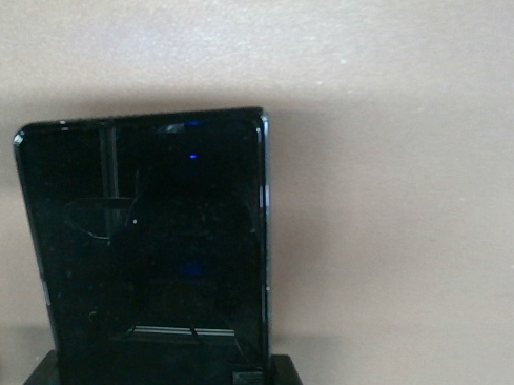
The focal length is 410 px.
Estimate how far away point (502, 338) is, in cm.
14.7
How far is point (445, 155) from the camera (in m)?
0.128
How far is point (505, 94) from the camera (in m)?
0.122
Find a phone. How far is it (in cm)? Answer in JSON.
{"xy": [147, 205], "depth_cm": 11.4}
